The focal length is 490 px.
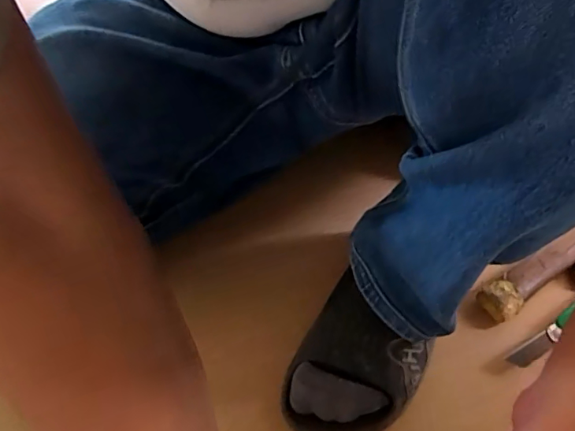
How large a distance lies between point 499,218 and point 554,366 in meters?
0.131

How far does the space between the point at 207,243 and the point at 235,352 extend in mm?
111

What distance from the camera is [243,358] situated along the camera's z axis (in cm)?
45.6

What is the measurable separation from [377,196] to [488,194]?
339 mm

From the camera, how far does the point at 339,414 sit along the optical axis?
1.277 ft

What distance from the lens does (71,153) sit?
0.279m

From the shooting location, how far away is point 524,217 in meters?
0.191

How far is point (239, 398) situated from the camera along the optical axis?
430 mm

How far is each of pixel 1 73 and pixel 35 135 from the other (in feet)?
0.094

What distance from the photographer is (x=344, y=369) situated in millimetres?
390

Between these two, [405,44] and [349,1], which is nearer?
[405,44]

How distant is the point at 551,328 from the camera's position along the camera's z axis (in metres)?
0.412

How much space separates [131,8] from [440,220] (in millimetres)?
311

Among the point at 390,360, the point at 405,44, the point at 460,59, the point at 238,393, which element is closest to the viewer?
the point at 460,59

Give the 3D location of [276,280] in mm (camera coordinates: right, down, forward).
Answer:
(-8, 69, 508)

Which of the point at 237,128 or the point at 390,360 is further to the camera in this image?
the point at 237,128

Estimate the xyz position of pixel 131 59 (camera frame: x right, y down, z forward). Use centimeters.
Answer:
(-11.4, -11.5, 42.6)

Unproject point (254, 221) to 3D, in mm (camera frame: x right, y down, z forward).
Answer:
(-30, 10, 531)

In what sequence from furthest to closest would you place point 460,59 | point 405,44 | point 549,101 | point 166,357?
point 166,357 > point 405,44 > point 460,59 > point 549,101

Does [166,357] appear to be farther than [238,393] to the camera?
No

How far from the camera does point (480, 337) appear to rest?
17.11 inches

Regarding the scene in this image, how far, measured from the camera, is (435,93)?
0.631 feet

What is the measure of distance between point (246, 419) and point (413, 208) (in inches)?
9.79
